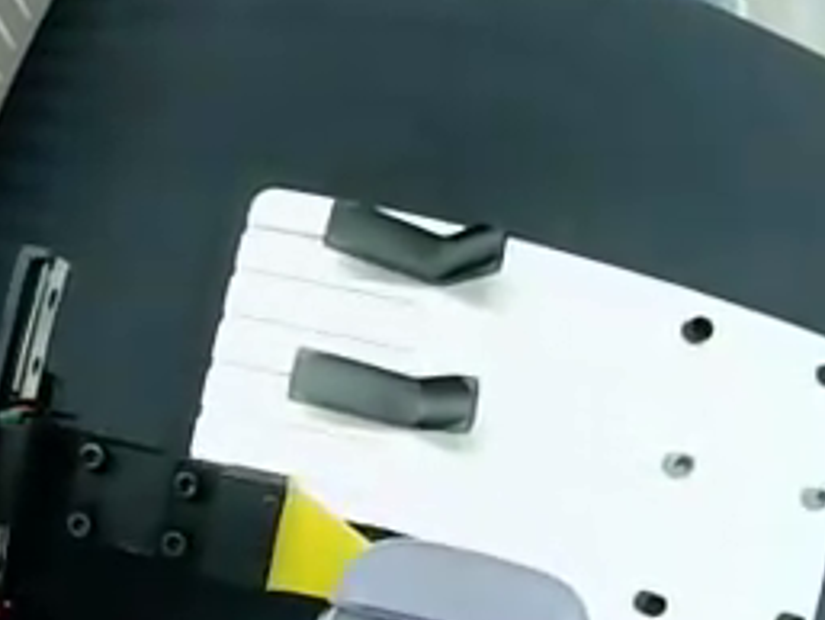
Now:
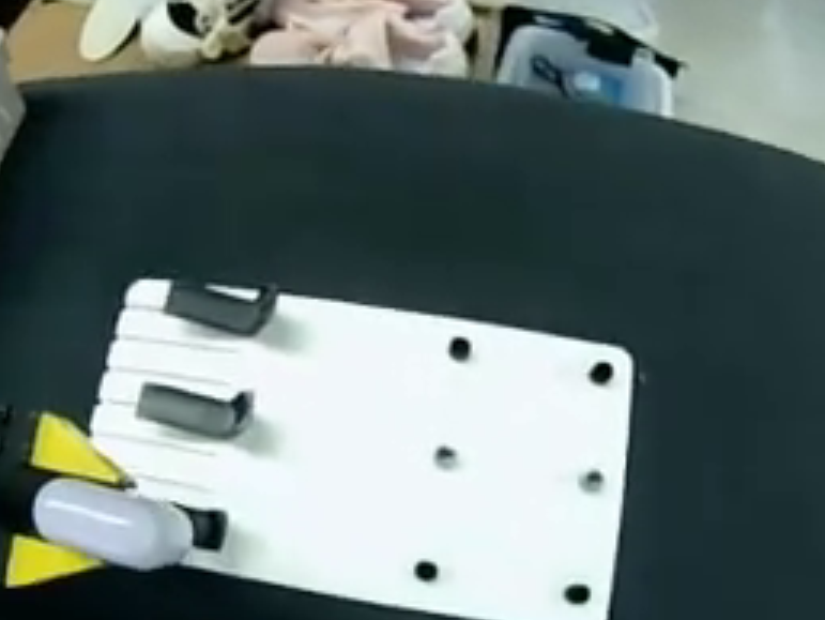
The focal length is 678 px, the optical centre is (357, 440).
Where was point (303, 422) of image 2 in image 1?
[513, 410]
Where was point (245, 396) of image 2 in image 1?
[464, 381]
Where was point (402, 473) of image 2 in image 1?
[632, 484]
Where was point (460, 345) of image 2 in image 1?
[699, 325]
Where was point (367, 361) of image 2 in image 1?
[591, 333]
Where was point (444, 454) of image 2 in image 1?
[679, 462]
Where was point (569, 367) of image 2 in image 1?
[798, 362]
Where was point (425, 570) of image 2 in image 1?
[652, 602]
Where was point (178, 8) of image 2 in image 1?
out of view
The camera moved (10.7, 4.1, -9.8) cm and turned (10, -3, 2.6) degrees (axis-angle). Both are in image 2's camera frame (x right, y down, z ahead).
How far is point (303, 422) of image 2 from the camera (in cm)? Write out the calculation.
Same point in image 1: (513, 410)
Lens distortion: small
With the camera's turn undone = (513, 410) rotated by (-10, 3, -2.6) degrees = (553, 521)
Shift in x = 553 - 303 = 250 px
Pixels from centre = 553 - 357 = 196 px
Depth = (focal length * move right - pixels from centre * move ahead) / shift = (678 * 10.7 - 196 * (-9.8)) / 250 = (7254.6 - (-1920.8)) / 250 = 9175.4 / 250 = 36.7 cm
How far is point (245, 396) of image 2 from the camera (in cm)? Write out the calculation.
Same point in image 1: (464, 381)
Lens distortion: small
With the camera's turn undone = (464, 381) rotated by (-10, 3, -2.6) degrees = (501, 494)
Shift in x = 501 - 245 = 256 px
Pixels from centre = 501 - 357 = 144 px
Depth = (focal length * move right - pixels from centre * move ahead) / shift = (678 * 10.7 - 144 * (-9.8)) / 256 = (7254.6 - (-1411.2)) / 256 = 8665.8 / 256 = 33.9 cm
